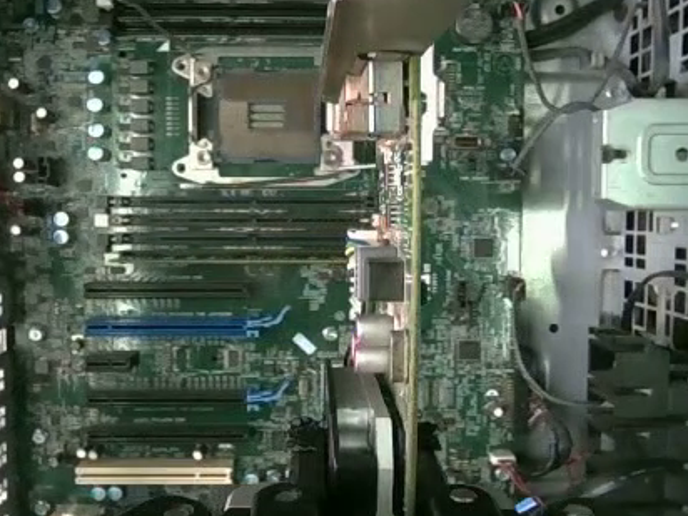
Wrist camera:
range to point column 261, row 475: 15 in
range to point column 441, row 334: 15 in
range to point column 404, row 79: 5 in
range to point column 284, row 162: 14 in
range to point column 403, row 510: 5 in
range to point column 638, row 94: 15 in
